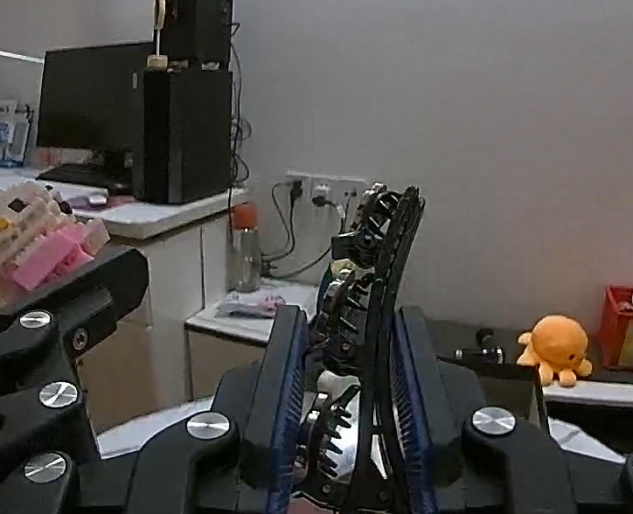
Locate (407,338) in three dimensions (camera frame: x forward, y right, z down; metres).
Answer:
(0.102, 0.017, 0.016)

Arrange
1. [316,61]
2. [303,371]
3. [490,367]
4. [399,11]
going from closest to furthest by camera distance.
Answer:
[303,371] → [490,367] → [399,11] → [316,61]

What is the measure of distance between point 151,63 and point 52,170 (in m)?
0.72

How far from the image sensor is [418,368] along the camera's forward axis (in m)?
0.09

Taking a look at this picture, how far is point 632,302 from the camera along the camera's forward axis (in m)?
1.23

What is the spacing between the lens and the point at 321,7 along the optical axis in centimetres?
144.9

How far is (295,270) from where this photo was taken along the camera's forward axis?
166.6 cm

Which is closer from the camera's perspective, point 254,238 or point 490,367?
point 490,367

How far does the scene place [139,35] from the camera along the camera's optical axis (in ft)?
5.56

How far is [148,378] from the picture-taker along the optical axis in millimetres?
1316

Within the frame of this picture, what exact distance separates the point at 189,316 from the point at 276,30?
871 millimetres

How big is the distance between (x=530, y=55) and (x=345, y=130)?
1.856 ft

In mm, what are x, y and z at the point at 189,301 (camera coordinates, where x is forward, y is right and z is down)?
(1420, -340, 122)

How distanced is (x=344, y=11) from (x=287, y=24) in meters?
0.18

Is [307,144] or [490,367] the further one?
[307,144]

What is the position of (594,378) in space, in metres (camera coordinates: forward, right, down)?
(1.158, 0.662, 0.313)

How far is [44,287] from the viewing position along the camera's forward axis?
0.387ft

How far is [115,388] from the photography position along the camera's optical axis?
1369 millimetres

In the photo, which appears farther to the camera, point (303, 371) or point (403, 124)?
point (403, 124)

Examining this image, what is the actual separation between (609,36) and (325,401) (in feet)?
4.83

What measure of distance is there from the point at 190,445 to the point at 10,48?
97.71 inches

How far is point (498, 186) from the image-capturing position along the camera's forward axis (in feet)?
4.62

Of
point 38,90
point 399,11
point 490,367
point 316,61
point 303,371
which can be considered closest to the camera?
point 303,371
